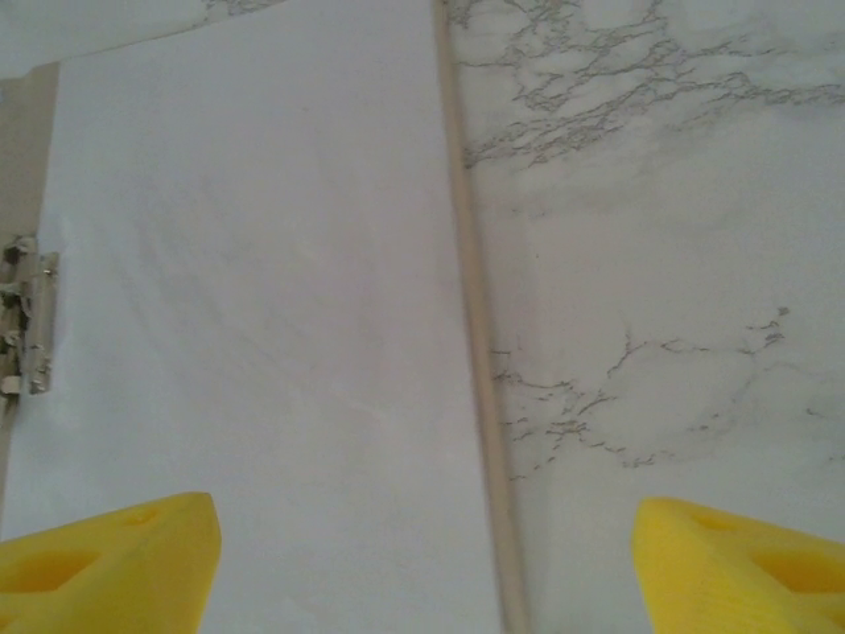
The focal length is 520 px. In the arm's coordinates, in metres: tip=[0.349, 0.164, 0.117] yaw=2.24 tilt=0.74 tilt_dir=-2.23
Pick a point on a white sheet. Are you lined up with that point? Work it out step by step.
White sheet: pixel (264, 330)
Spot straight below the gripper: (488, 498)
Gap right in the image ≈ -0.093 m
Gap up in the image ≈ 0.067 m
Image right, in the arm's axes = (cos(yaw), sin(yaw)) = (cos(2.24), sin(2.24)) = (-0.620, 0.784)
Image up, in the arm's axes = (-sin(yaw), cos(yaw)) = (-0.784, -0.620)
Move = gap right × image right + gap up × image up = -0.093 × (-0.620, 0.784) + 0.067 × (-0.784, -0.620) = (0.005, -0.114) m
New position = tip + move = (0.349, 0.164) + (0.005, -0.114) = (0.354, 0.050) m
Length of the move = √(0.005² + (-0.114)²) = 0.114 m
Lined up (within 0.02 m)? 0.114 ≥ 0.02, so no
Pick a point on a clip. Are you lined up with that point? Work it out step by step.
Clip: pixel (33, 324)
Spot straight below the gripper: (488, 498)
Gap right in the image ≈ -0.217 m
Gap up in the image ≈ 0.076 m
Image right, in the arm's axes = (cos(yaw), sin(yaw)) = (cos(2.24), sin(2.24)) = (-0.620, 0.784)
Image up, in the arm's axes = (-sin(yaw), cos(yaw)) = (-0.784, -0.620)
Move = gap right × image right + gap up × image up = -0.217 × (-0.620, 0.784) + 0.076 × (-0.784, -0.620) = (0.075, -0.217) m
New position = tip + move = (0.349, 0.164) + (0.075, -0.217) = (0.424, -0.053) m
Length of the move = √(0.075² + (-0.217)²) = 0.230 m
Lined up (within 0.02 m)? 0.230 ≥ 0.02, so no
